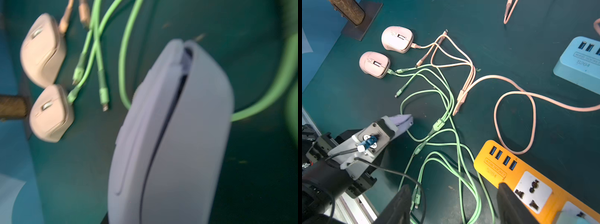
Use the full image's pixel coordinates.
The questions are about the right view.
[request] Is the orange power strip at (529, 187) leftwards compared to the claw? Yes or no?
[reply] no
[request] how far do the fingers have to go forward to get to the orange power strip at (529, 187)
[reply] about 2.5 in
